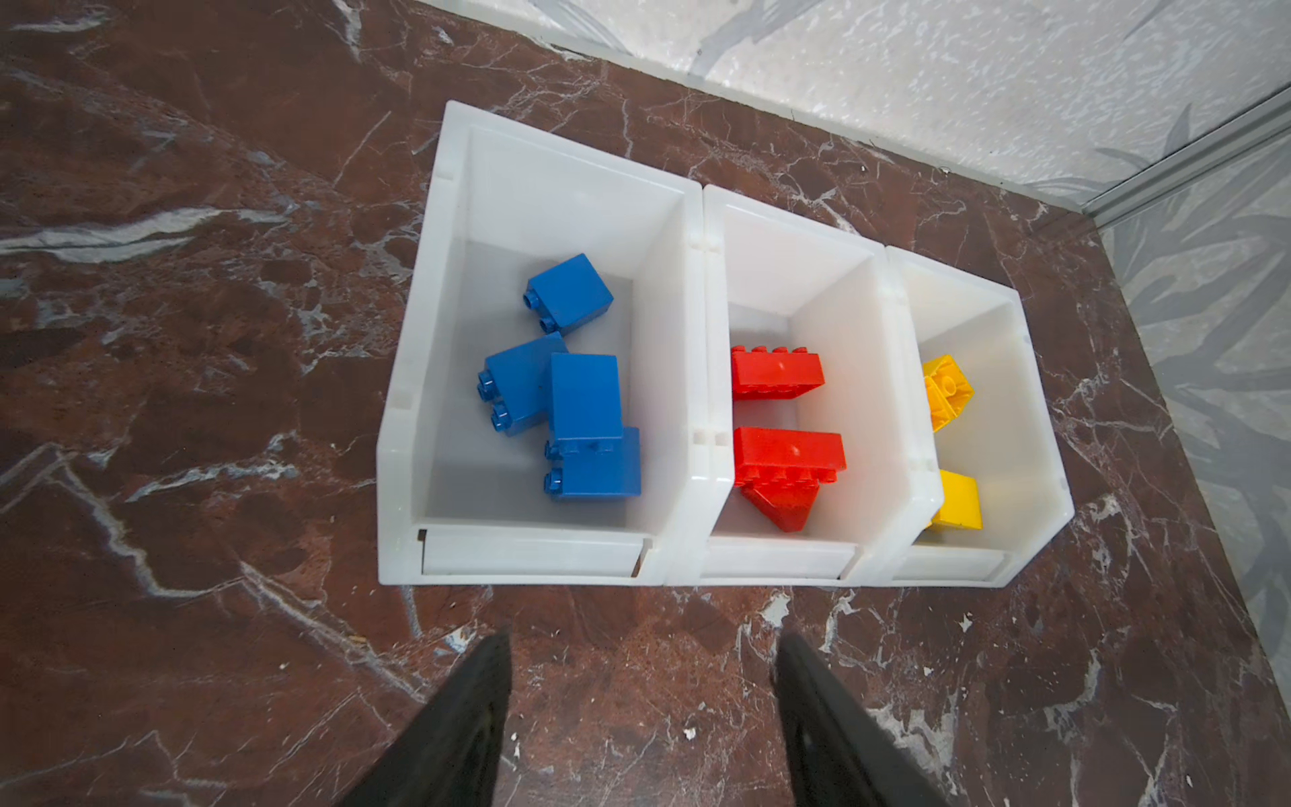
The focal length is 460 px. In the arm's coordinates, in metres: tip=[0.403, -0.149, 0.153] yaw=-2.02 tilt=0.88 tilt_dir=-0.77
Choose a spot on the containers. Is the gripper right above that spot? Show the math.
Containers: at (688, 489)
Spot straight below the gripper: (535, 618)
Error right in the picture: about 0.047 m
Error up in the picture: about 0.048 m
Picture right, in the arm's axes = (cos(yaw), sin(yaw)) = (cos(-2.02), sin(-2.02)) = (-0.434, -0.901)
Picture up, in the arm's axes = (-sin(yaw), cos(yaw)) = (0.901, -0.434)
Move = error right * picture right + error up * picture up = 0.047 * (-0.434, -0.901) + 0.048 * (0.901, -0.434) = (0.023, -0.063) m
Goal = tip + move = (0.403, -0.149) + (0.023, -0.063) = (0.426, -0.212) m
Length of the move = sqrt(0.023^2 + (-0.063)^2) = 0.067 m
Lined up (within 0.02 m)? 0.067 >= 0.02, so no
